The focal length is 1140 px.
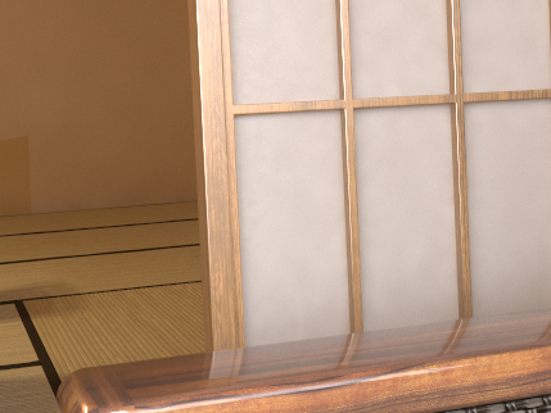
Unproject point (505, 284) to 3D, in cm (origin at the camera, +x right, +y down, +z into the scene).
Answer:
(52, 17, 255)

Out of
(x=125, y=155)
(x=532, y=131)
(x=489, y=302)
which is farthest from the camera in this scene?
(x=125, y=155)

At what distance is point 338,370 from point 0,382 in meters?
2.31

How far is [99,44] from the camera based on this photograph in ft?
23.0

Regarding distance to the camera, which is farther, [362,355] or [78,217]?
[78,217]

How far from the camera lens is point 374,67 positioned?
2.39 meters

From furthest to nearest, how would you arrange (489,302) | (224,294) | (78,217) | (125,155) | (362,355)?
(125,155) > (78,217) > (489,302) > (224,294) > (362,355)

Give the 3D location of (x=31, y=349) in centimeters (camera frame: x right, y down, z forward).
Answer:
(-69, 40, 334)

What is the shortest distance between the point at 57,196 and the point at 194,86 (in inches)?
235

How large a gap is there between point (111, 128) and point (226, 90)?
5987 millimetres

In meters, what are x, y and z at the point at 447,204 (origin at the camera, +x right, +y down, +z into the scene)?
(0.38, 0.00, 2.48)

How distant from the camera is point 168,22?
712 centimetres

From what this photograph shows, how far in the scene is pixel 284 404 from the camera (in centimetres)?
79

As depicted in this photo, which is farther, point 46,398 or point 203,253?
point 46,398

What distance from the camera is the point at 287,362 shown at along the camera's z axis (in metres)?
0.84

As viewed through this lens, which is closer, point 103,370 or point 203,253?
point 103,370

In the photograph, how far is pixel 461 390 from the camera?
32.5 inches

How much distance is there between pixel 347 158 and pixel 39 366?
2.08 meters

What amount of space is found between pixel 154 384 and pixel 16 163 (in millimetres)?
6325

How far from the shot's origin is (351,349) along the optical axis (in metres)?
0.86

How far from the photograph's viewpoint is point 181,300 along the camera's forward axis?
12.9 feet

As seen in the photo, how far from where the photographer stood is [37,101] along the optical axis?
694 cm

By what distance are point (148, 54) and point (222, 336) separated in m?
6.05
